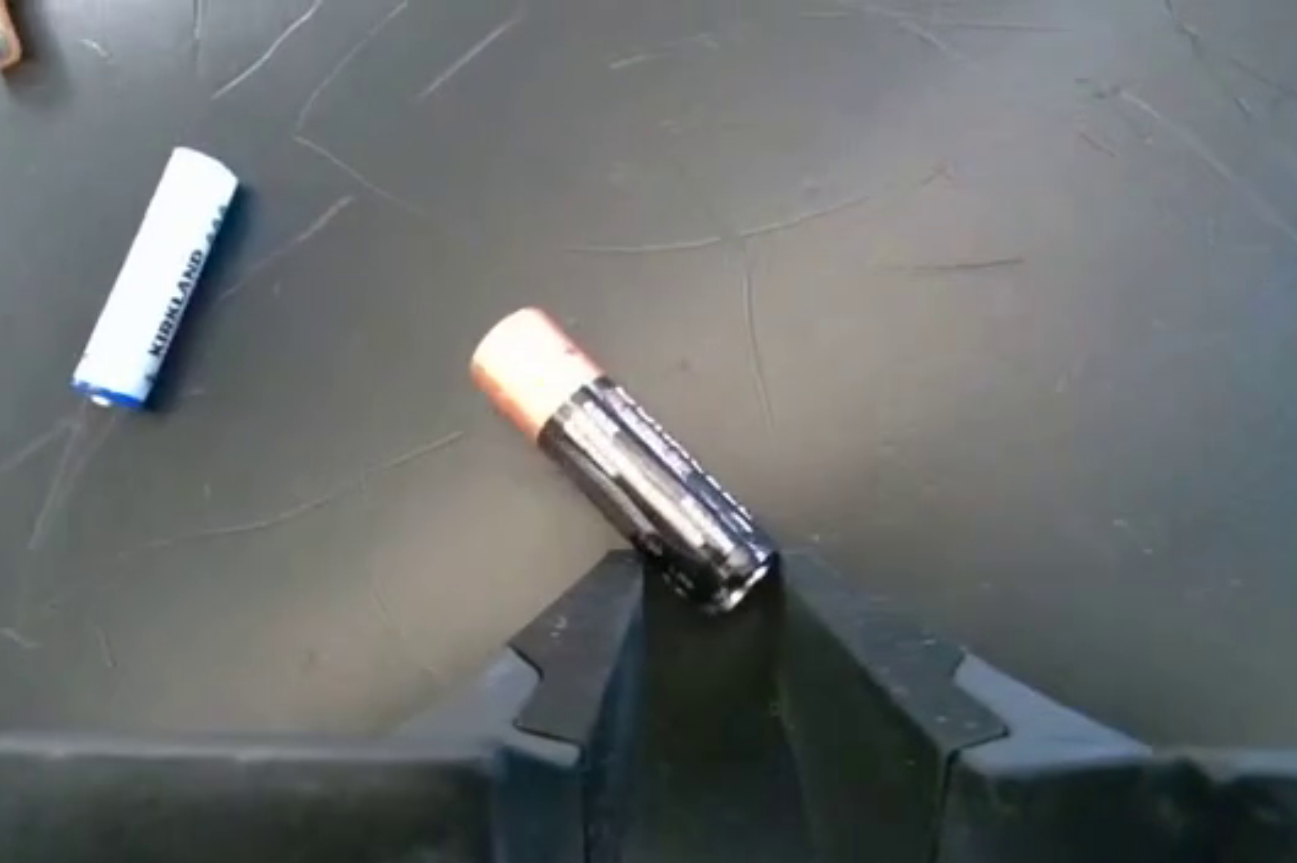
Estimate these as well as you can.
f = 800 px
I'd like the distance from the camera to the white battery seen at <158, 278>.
12.2 cm
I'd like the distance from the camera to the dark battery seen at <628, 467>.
10.4 cm
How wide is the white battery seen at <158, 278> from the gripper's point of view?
1.1 cm
